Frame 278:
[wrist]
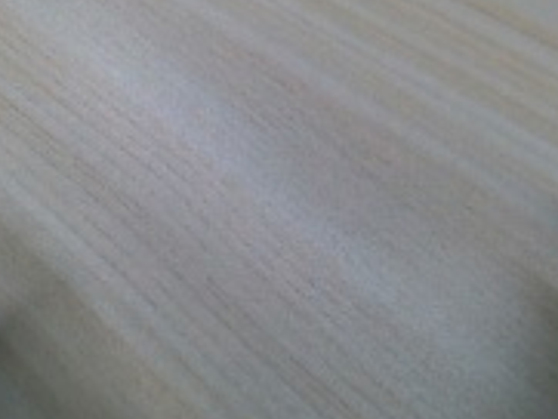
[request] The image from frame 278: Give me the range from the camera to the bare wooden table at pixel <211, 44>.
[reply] About 12.3 cm.
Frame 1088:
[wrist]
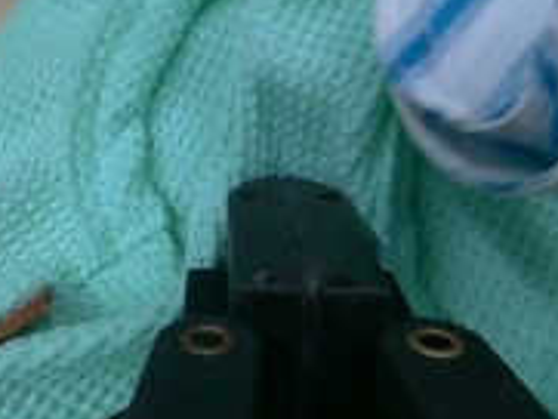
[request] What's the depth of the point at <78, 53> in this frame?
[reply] About 11.5 cm.
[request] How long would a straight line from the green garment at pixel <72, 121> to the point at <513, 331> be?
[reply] About 7.1 cm.
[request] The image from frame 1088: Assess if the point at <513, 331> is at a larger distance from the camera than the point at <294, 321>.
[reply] Yes.
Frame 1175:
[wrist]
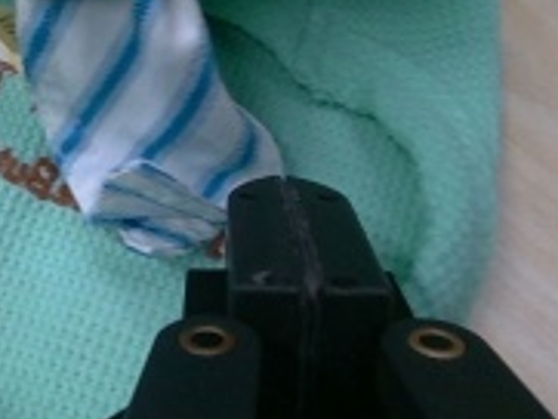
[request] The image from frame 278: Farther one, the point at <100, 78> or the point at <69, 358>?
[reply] The point at <100, 78>.
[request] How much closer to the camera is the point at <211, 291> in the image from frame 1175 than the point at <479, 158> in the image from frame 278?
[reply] 3.4 cm.
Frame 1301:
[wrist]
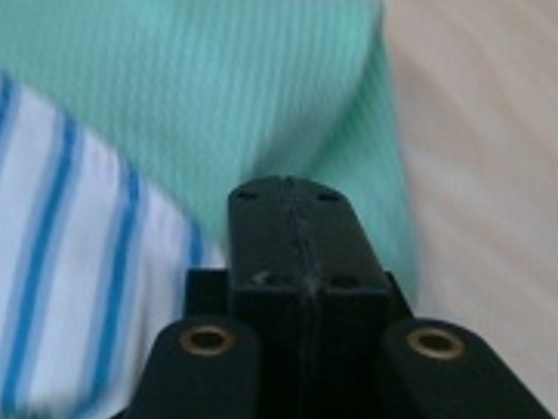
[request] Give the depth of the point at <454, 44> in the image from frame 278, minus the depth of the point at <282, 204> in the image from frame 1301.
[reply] 3.8 cm.
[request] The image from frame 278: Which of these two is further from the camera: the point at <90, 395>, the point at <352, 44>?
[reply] The point at <352, 44>.
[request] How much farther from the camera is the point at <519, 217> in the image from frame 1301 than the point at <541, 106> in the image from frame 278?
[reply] 3.5 cm.
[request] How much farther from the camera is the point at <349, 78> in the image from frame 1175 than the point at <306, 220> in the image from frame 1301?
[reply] 5.3 cm.
